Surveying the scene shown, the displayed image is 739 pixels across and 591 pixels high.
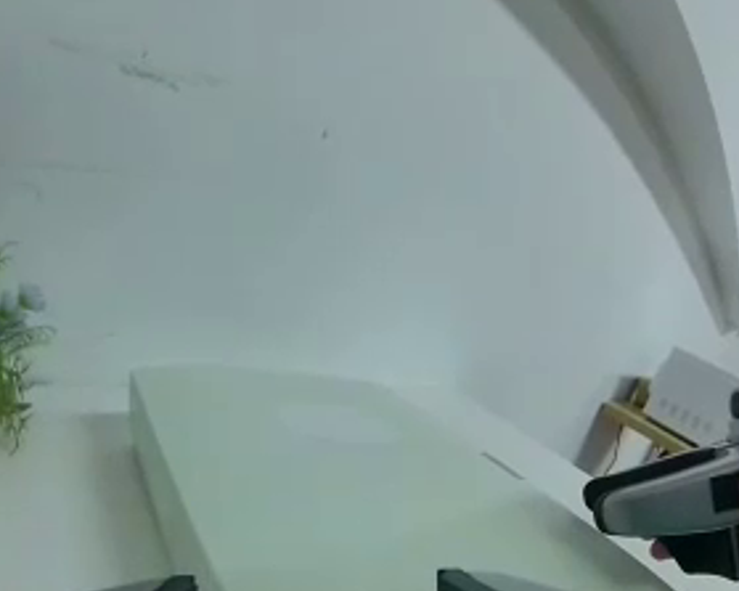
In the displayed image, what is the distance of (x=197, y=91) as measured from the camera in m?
0.32

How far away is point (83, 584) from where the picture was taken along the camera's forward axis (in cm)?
12.7

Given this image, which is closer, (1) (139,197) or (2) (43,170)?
(2) (43,170)

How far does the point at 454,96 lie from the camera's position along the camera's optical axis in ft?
1.62

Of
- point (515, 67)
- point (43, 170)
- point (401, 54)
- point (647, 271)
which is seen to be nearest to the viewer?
point (43, 170)

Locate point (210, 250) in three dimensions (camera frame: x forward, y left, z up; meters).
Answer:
(0.359, 0.147, 0.046)

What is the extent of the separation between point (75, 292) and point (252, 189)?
186 millimetres

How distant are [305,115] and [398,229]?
0.17 m

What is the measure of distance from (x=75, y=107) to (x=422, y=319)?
1.526 ft

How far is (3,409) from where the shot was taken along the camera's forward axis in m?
0.21

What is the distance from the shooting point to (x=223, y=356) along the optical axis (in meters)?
0.39

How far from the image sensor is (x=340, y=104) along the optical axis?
1.328 ft

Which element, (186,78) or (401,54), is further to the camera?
(401,54)

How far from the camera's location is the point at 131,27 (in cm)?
27.1

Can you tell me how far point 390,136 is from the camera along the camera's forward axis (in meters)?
0.45

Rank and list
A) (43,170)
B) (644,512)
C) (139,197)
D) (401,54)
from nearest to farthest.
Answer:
(644,512) < (43,170) < (139,197) < (401,54)

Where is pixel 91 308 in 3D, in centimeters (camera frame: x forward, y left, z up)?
(30.1, 24.0, -0.4)

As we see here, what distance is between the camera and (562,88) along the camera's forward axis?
63.2 cm

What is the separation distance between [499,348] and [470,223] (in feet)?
0.85

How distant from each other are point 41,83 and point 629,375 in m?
1.68

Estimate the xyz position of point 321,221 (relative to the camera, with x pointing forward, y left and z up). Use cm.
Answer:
(42.6, 5.0, 8.0)

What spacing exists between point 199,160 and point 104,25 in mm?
139
